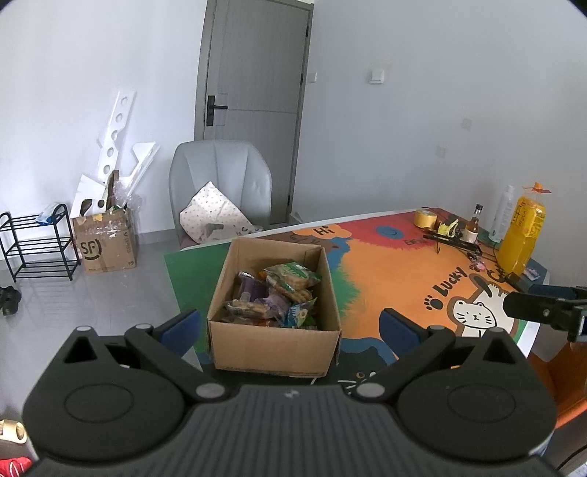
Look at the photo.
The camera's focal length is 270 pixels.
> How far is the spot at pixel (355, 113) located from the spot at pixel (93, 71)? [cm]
181
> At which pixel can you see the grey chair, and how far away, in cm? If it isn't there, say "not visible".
(220, 184), 122 cm
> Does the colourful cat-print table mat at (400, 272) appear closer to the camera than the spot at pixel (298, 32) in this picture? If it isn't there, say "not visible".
yes
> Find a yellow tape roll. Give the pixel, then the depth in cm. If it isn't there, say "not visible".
(425, 219), 87 cm
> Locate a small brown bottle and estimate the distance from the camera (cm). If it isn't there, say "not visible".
(473, 226), 78 cm
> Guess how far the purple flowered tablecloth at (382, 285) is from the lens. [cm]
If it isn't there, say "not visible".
not visible
